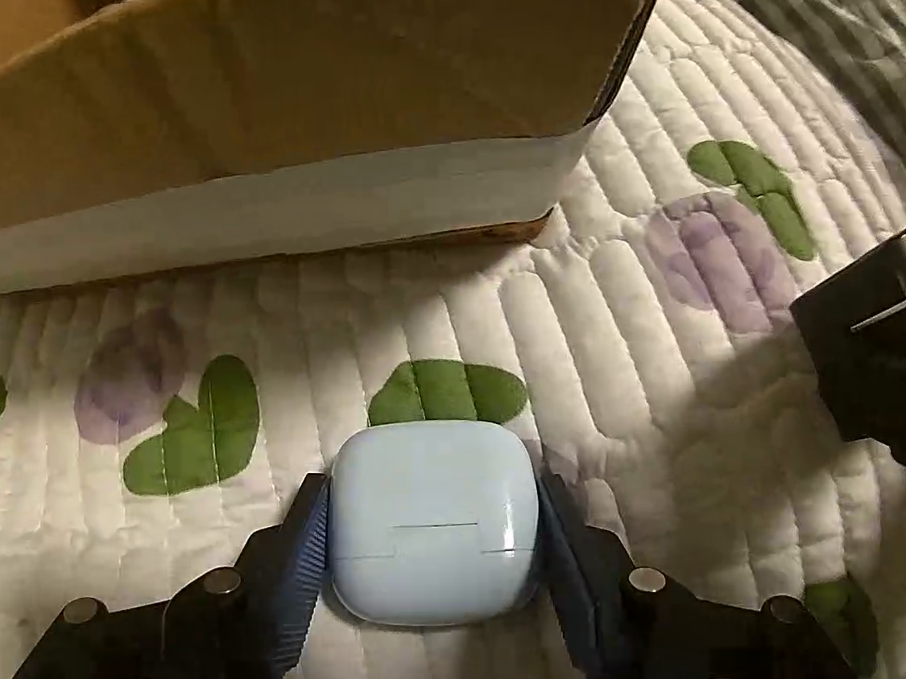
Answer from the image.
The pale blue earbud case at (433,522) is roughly 4 cm across.
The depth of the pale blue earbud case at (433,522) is 10 cm.
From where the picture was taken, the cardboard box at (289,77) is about 7 cm away.
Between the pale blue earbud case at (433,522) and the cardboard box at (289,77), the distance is 9 cm.
